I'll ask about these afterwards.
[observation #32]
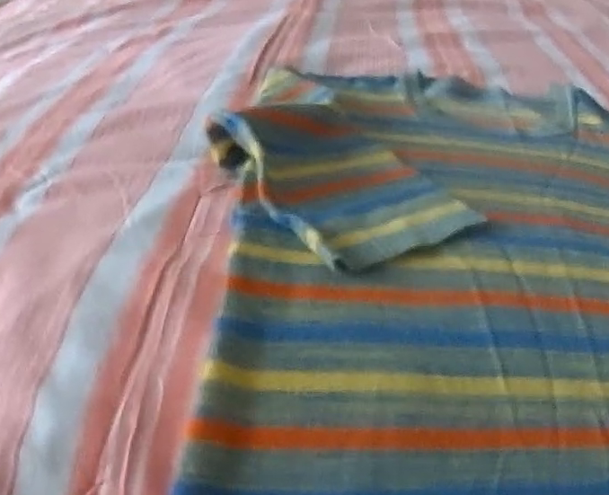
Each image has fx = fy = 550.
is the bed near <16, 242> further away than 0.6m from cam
no
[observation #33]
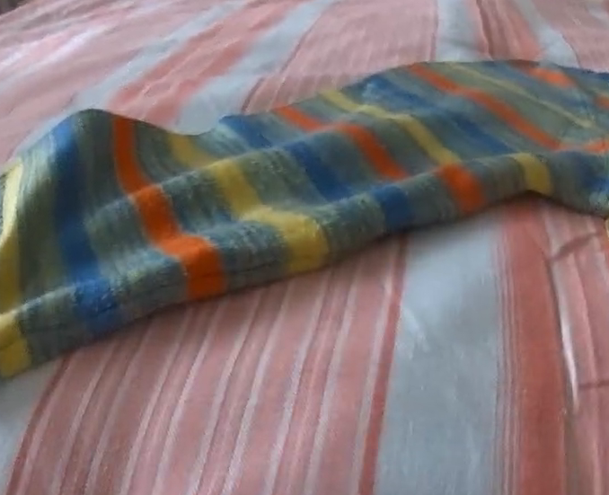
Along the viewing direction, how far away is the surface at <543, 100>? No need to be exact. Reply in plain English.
About 0.25m.
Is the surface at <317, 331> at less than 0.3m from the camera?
yes
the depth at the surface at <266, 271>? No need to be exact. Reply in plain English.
0.15m or so.
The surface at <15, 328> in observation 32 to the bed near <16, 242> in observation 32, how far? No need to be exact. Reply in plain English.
Roughly 0.08m.
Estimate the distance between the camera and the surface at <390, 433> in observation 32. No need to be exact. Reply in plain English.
Somewhere near 0.22m.
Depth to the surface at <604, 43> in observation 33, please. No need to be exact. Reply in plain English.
Roughly 0.39m from the viewpoint.
